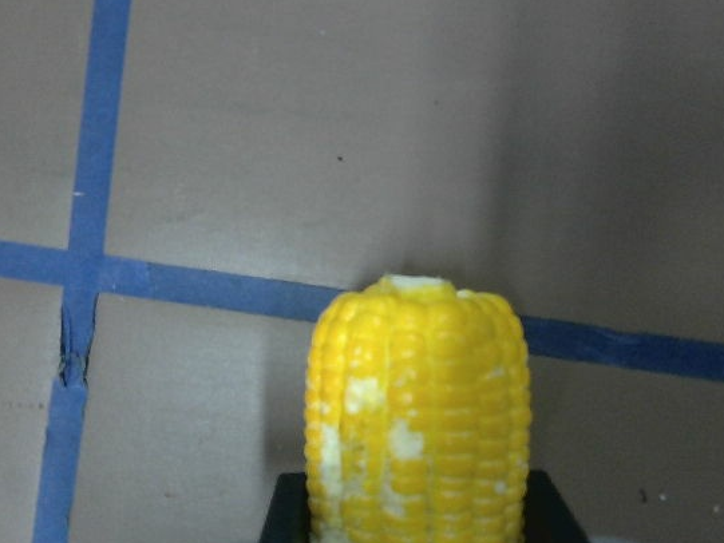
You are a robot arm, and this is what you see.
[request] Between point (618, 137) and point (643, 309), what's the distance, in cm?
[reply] 4.6
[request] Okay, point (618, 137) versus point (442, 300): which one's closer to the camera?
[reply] point (442, 300)
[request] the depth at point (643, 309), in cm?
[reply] 16.4
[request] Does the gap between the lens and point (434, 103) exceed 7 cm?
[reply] Yes
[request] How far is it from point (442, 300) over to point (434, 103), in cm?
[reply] 6.5
